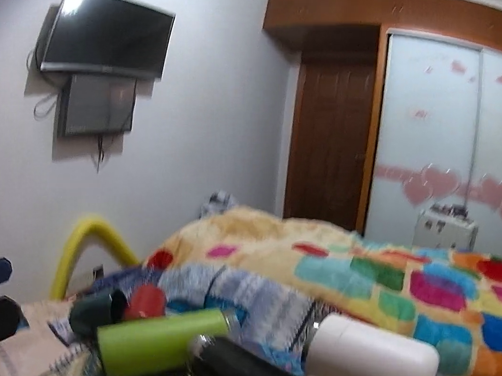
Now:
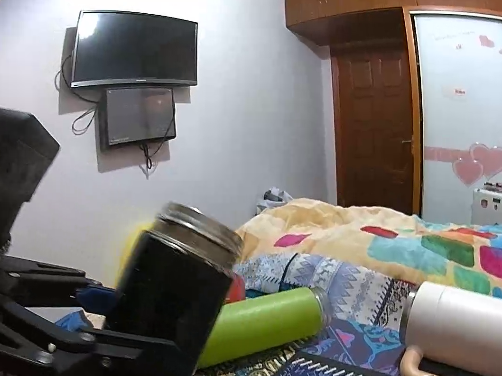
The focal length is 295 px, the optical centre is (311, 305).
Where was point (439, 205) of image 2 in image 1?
[383, 223]
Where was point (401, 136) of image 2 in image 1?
[356, 152]
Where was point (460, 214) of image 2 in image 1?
[402, 233]
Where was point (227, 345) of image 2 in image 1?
[140, 359]
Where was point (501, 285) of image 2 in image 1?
[427, 312]
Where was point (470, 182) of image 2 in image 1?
[417, 203]
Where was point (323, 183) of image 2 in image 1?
[271, 190]
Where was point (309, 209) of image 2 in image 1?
[246, 220]
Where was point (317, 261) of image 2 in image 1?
[242, 277]
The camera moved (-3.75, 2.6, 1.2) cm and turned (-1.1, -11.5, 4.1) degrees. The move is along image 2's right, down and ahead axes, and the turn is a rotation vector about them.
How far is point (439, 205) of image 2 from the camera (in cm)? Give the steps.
In image 1: (383, 223)
Lens distortion: too large to triangulate
Estimated depth ≈ 189.6 cm
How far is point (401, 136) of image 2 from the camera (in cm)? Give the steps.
In image 1: (356, 152)
Lens distortion: too large to triangulate
Estimated depth ≈ 227.8 cm
